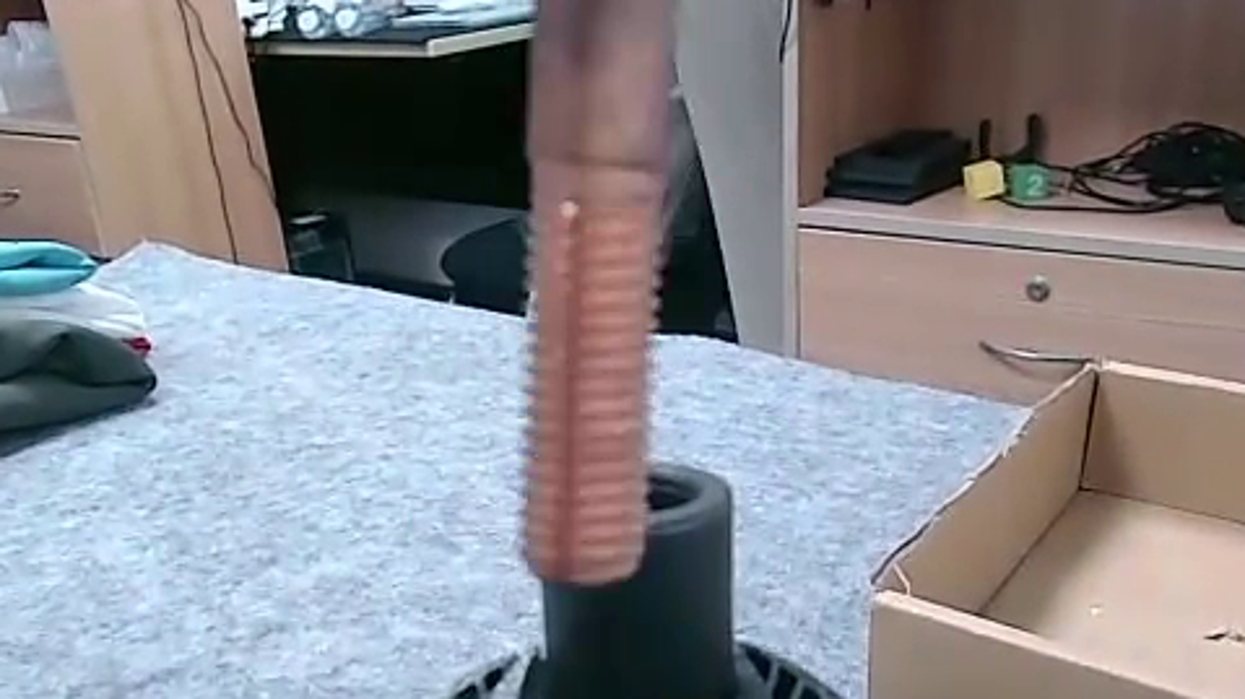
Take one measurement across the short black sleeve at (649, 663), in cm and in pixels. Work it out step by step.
True span: about 2.0 cm
Endpoints: (540, 668), (735, 660)
Span in pixels = sqrt((735 - 540)^2 + (668 - 660)^2) = 195 px
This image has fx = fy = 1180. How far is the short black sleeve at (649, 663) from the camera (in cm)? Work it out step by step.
Distance from the camera = focal length * true span / span in pixels = 1180 * 2.0 / 195 = 12.1 cm
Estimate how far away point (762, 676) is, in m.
0.124
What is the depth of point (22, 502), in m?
0.391
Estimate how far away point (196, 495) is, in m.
0.385
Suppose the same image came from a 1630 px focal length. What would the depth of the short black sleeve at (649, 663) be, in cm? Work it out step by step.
Distance from the camera = focal length * true span / span in pixels = 1630 * 2.0 / 195 = 16.7 cm
